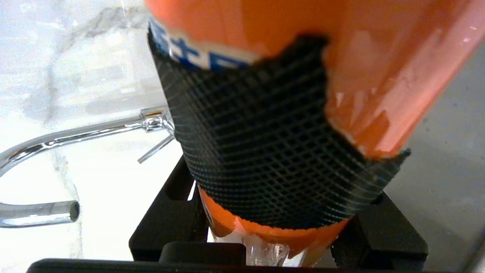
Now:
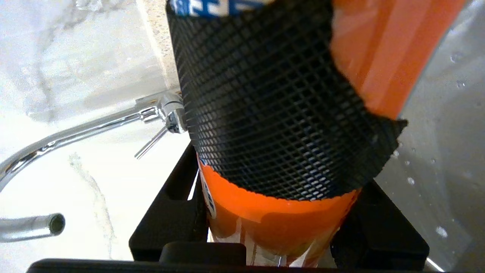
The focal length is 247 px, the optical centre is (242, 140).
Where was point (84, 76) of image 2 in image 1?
[93, 82]
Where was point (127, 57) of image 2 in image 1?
[137, 71]
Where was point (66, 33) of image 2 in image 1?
[87, 41]
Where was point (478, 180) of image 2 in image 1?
[425, 190]
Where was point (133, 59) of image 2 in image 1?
[143, 74]
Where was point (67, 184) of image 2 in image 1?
[45, 190]
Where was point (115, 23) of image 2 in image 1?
[133, 40]
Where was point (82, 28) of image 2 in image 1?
[102, 39]
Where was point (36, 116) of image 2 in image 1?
[33, 115]
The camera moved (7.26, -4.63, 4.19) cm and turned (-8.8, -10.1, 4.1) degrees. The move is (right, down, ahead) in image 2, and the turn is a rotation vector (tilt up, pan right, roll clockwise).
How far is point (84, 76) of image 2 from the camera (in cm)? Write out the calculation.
Match in image 1: (93, 82)
Lens distortion: small
Without the rotation = (93, 82) rotated by (8.8, 10.1, -4.1) degrees = (137, 56)
Parallax in x = 137 - 84 = 53 px
Pixels from centre = 137 - 242 = -105 px
Depth = (focal length × move right - pixels from centre × move ahead) / parallax = (247 × 7.26 - (-105) × 4.19) / 53 = (1793.22 - (-439.95)) / 53 = 2233.17 / 53 = 42.1 cm
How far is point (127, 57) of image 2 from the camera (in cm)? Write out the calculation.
Match in image 1: (137, 71)
Lens distortion: small
Without the rotation = (137, 71) rotated by (8.8, 10.1, -4.1) degrees = (175, 40)
Parallax in x = 175 - 127 = 48 px
Pixels from centre = 175 - 242 = -67 px
Depth = (focal length × move right - pixels from centre × move ahead) / parallax = (247 × 7.26 - (-67) × 4.19) / 48 = (1793.22 - (-280.73)) / 48 = 2073.95 / 48 = 43.2 cm
